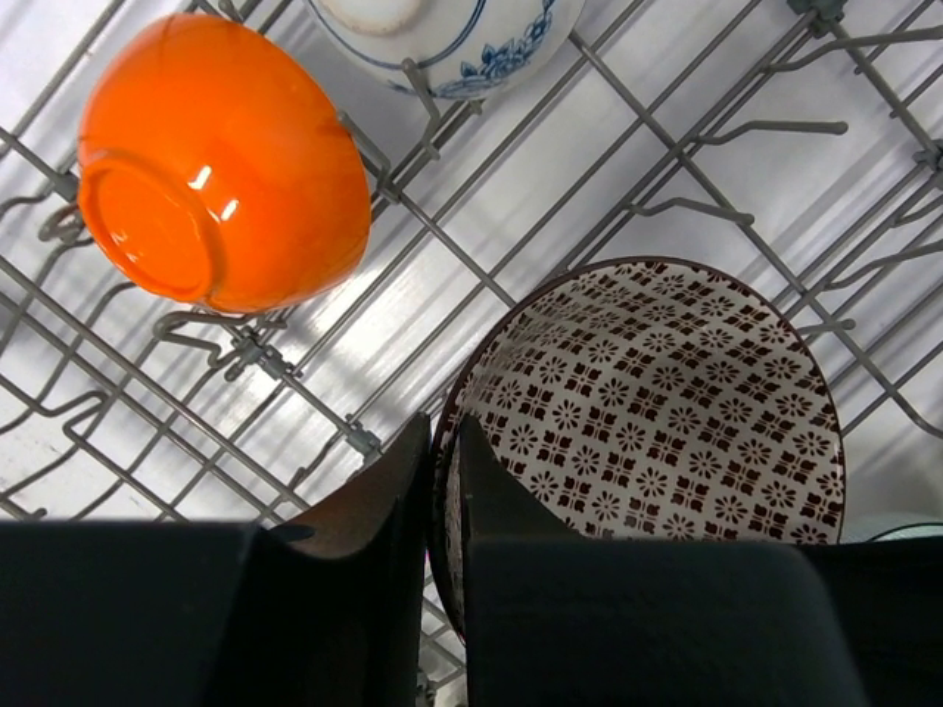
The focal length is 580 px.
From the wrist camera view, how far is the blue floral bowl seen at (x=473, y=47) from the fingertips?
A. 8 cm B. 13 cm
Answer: B
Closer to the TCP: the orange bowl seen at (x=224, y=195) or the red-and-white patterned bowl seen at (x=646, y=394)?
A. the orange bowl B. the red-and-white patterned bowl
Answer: B
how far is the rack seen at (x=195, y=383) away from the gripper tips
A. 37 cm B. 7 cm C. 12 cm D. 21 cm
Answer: D
